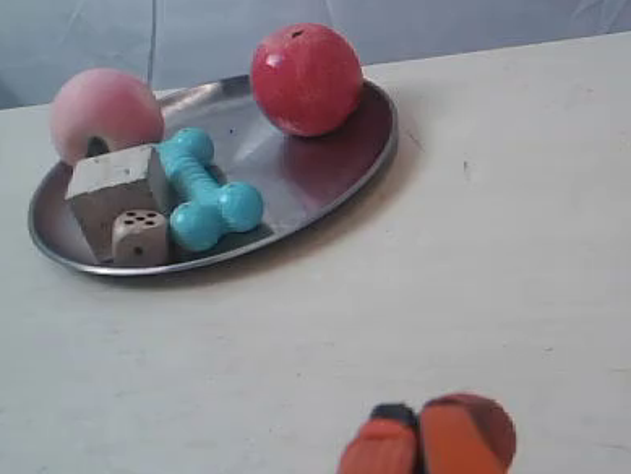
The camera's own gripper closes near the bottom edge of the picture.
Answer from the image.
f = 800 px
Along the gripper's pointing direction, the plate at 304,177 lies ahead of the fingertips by 42.8cm.
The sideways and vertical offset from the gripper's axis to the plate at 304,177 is 7.6cm left and 7.4cm down.
